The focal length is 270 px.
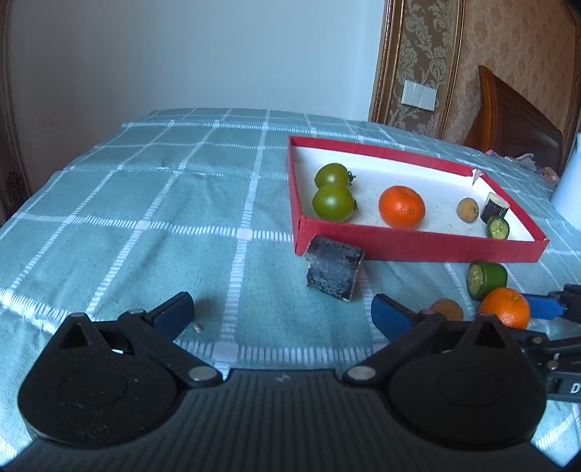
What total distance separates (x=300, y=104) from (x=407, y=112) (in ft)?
1.295

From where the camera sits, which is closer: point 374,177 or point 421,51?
point 374,177

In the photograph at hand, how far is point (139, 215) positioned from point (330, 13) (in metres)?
0.850

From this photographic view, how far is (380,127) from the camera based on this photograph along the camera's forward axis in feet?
1.945

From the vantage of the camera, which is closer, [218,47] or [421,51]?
[218,47]

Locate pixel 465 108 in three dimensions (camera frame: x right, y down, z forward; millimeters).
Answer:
(857, -570, 955)

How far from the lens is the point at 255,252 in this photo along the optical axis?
0.202 metres

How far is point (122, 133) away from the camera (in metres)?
0.430

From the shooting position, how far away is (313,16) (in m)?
0.648

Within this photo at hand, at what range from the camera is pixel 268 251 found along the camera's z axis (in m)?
0.204

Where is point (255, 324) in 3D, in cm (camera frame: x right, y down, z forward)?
(-1.6, 5.5, 15.1)

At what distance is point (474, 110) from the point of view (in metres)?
0.967

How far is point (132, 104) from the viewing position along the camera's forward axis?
0.672 m

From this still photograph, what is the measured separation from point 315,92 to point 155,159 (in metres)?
0.670

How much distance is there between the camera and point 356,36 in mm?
716

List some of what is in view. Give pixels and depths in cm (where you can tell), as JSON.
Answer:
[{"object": "dark cut cylinder", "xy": [334, 272], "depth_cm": 15.6}, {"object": "red tray", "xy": [418, 245], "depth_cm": 19.3}, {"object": "cloth-covered table", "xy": [145, 218], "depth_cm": 22.1}, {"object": "wooden headboard", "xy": [516, 113]}]

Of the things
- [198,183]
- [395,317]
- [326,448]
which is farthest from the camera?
[198,183]

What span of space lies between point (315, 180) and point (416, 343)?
0.719ft
